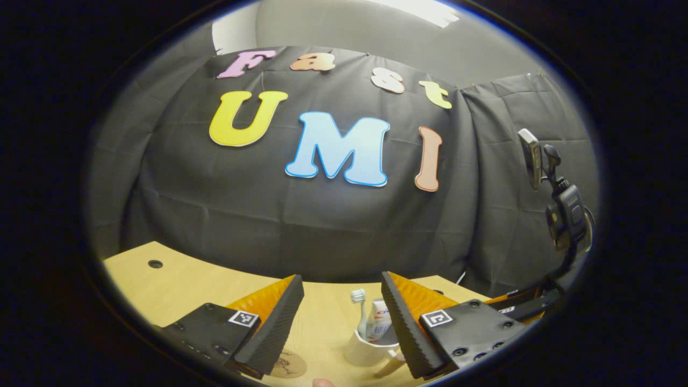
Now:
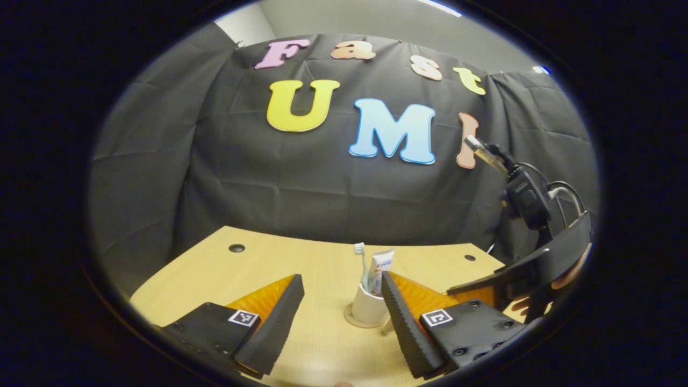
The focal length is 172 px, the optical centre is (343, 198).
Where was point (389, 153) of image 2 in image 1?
[331, 174]
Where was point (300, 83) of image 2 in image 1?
[249, 94]
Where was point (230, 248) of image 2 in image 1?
[149, 263]
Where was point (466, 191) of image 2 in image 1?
[429, 217]
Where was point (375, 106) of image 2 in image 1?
[322, 120]
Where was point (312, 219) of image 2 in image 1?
[239, 247]
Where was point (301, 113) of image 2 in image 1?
[242, 126]
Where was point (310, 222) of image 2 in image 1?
[238, 251]
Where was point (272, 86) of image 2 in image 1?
[223, 96]
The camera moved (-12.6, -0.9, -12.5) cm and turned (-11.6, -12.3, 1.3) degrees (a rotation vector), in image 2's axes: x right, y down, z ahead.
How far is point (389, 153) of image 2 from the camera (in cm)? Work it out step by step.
In image 1: (331, 174)
Lens distortion: too large to triangulate
Depth by eye ~ 76.3 cm
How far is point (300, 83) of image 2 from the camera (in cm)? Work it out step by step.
In image 1: (249, 94)
Lens distortion: too large to triangulate
Depth by eye ~ 69.6 cm
